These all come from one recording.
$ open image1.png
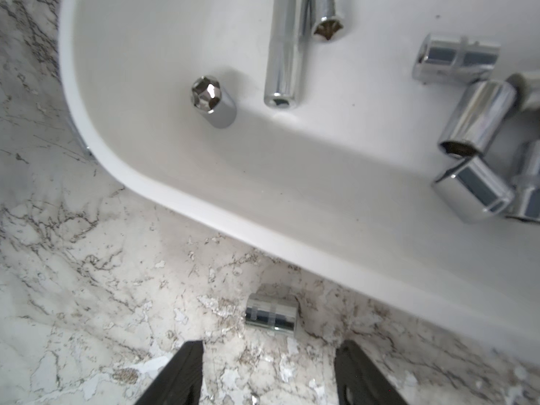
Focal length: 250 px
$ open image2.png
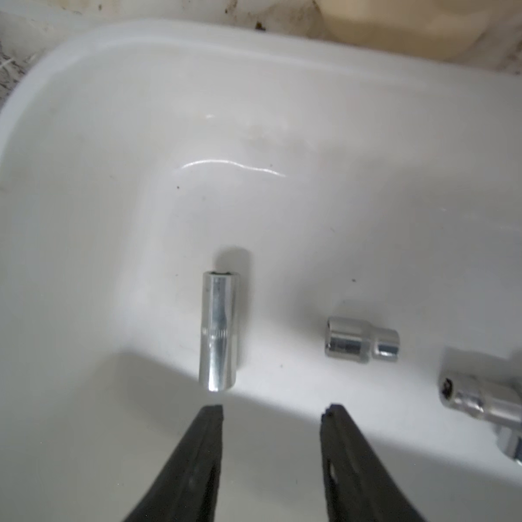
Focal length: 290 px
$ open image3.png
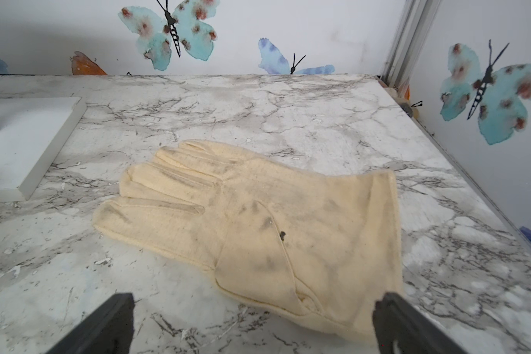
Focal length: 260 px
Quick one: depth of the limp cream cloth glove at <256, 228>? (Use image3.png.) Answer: 20.8 centimeters.
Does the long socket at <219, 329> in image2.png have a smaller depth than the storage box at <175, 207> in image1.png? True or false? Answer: False.
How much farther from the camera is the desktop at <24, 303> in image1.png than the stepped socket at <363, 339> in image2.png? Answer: 4.5 centimeters.
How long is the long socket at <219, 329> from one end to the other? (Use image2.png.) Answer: 5.3 centimeters.
